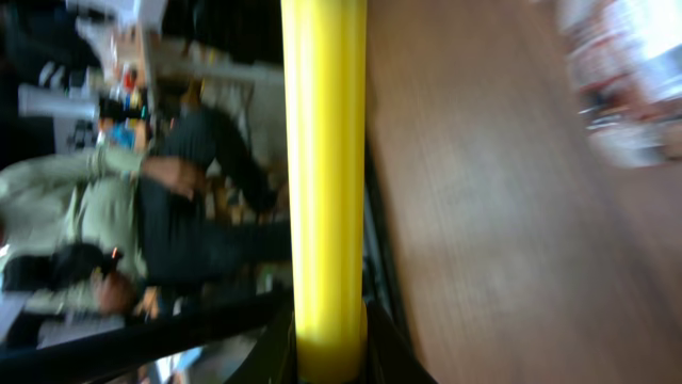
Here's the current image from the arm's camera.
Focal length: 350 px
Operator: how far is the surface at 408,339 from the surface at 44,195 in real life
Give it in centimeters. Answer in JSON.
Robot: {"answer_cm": 96.4}
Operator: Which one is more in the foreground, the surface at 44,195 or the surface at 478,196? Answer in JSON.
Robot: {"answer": "surface at 478,196"}
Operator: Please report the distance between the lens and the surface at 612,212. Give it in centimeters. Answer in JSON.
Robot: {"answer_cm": 18.3}
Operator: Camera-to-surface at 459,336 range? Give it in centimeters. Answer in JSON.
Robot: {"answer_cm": 26.2}
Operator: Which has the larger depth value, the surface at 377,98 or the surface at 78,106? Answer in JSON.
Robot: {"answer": "surface at 78,106"}
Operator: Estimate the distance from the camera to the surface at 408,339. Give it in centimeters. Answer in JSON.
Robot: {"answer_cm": 30.7}
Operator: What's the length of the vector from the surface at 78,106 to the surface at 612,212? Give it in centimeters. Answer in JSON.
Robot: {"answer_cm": 140.1}
